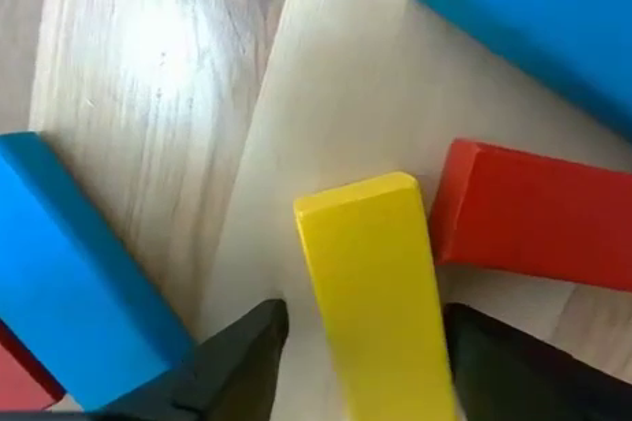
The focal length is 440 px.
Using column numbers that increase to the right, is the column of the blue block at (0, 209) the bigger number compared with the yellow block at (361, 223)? no
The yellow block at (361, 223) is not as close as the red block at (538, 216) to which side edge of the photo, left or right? right
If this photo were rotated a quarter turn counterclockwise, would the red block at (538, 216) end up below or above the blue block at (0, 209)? above
